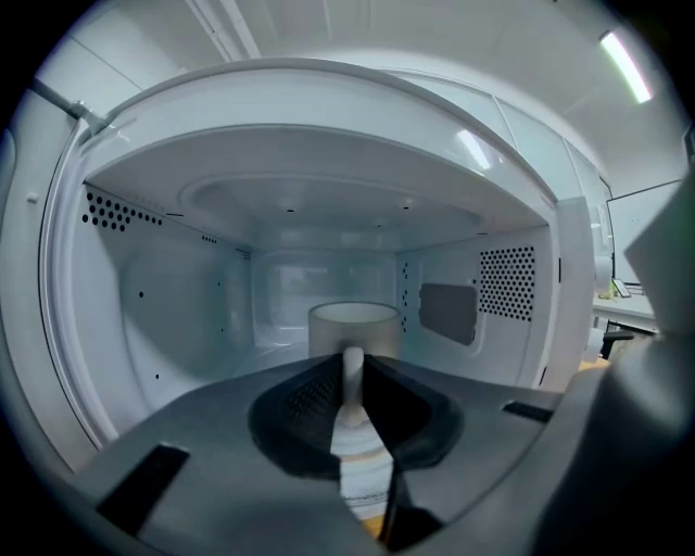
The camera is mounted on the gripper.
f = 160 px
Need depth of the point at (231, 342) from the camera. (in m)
About 0.192 metres
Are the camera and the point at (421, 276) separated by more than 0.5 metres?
No
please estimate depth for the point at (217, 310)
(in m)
About 0.170 metres
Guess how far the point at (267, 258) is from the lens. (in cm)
About 27.7 centimetres
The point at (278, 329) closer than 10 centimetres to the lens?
No
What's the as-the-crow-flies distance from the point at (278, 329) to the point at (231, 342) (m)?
About 0.092 metres
